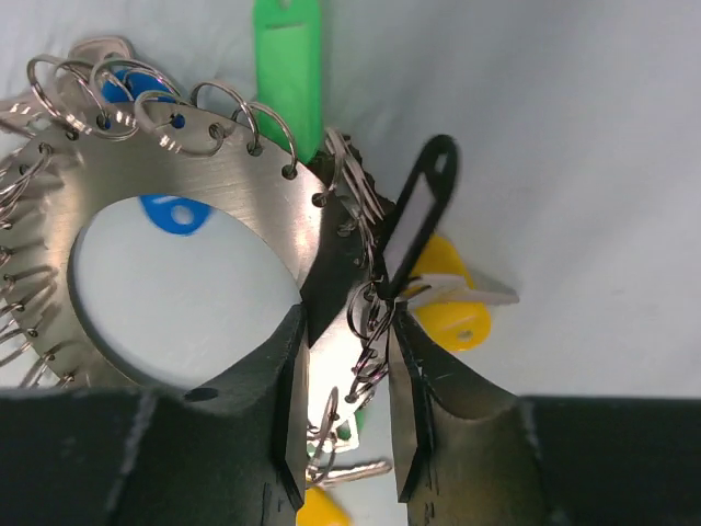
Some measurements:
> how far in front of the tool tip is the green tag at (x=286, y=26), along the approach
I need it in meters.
About 0.043 meters
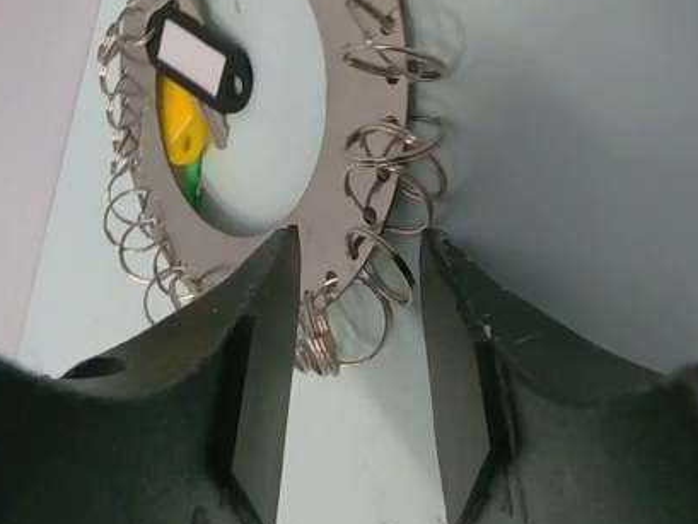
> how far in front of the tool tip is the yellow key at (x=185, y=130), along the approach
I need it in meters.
About 0.079 meters
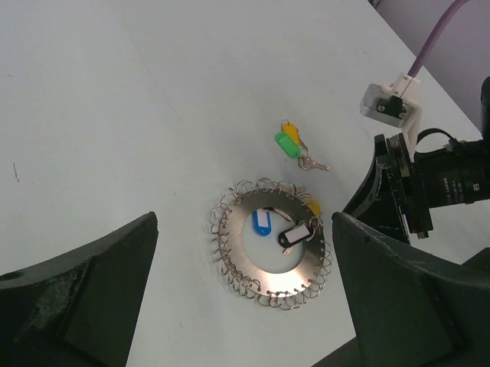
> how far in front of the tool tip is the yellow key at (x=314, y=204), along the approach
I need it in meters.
About 0.162 meters
